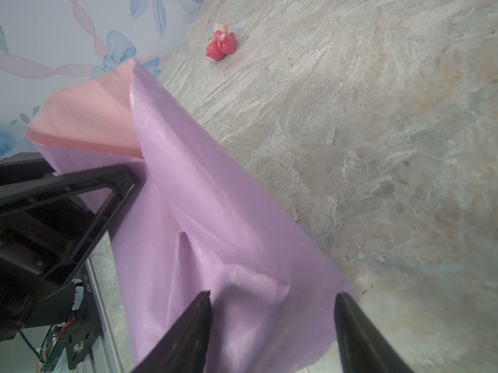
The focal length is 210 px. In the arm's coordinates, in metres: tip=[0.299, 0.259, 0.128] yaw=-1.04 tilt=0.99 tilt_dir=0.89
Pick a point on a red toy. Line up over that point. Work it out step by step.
Red toy: at (223, 45)
Going straight down, the gripper lands at: (271, 304)
Error right in the image ≈ -0.143 m
Error up in the image ≈ 0.374 m
Image right, in the arm's axes = (cos(yaw), sin(yaw)) = (cos(-1.04), sin(-1.04)) = (0.506, -0.862)
Image up, in the arm's axes = (-sin(yaw), cos(yaw)) = (0.862, 0.506)
Move = error right × image right + error up × image up = -0.143 × (0.506, -0.862) + 0.374 × (0.862, 0.506) = (0.250, 0.313) m
Target = tip + move = (0.299, 0.259) + (0.250, 0.313) = (0.549, 0.572) m
Length of the move = √(0.250² + 0.313²) = 0.401 m
Already lined up (within 0.02 m)? 0.401 ≥ 0.02, so no
